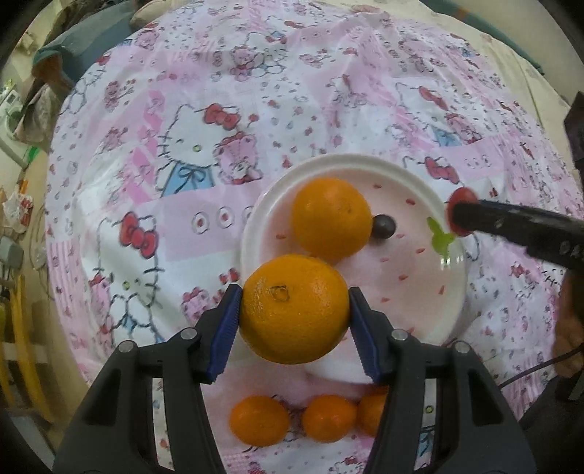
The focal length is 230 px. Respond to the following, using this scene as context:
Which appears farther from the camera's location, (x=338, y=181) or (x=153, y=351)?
(x=338, y=181)

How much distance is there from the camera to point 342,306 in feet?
0.328

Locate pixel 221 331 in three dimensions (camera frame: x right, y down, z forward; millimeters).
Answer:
(-28, 38, 78)

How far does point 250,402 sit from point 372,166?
231 millimetres

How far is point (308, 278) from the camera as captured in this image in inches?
4.07

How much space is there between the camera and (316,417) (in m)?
0.121

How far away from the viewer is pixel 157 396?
0.118 metres

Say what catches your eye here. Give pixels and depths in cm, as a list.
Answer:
- dark fruit (383, 226): 18.7 cm
- orange (295, 309): 9.4 cm

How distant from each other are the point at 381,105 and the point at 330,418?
34.6 cm

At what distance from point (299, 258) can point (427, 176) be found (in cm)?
19.2

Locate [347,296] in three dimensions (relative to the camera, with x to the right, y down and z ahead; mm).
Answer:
(27, 31, 106)

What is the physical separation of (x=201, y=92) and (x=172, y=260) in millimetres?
220

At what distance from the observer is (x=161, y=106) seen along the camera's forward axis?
0.704 feet

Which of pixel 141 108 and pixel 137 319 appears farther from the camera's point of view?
pixel 141 108

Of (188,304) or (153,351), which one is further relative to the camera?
(188,304)

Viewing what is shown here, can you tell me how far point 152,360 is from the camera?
60 mm

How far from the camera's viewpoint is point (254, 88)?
0.797ft

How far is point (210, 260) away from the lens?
6.69 inches
